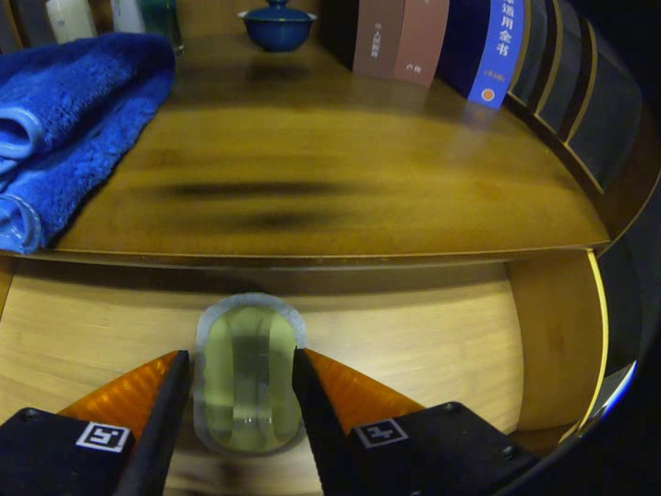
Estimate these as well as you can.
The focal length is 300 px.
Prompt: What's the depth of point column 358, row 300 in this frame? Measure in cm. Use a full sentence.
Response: Seen from the camera, point column 358, row 300 lies at a depth of 23 cm.

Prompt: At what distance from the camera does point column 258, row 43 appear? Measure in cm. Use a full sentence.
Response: Point column 258, row 43 sits 21 cm from the camera.

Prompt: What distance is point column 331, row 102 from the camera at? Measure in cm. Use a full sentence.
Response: In this image, the depth of point column 331, row 102 is roughly 18 cm.

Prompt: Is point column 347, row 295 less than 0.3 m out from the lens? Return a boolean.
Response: true

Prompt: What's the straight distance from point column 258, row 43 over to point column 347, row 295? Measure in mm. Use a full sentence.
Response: A straight line from point column 258, row 43 to point column 347, row 295 would be 263 mm long.

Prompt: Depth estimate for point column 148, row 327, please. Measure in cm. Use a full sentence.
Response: Point column 148, row 327 is at a depth of 19 cm.

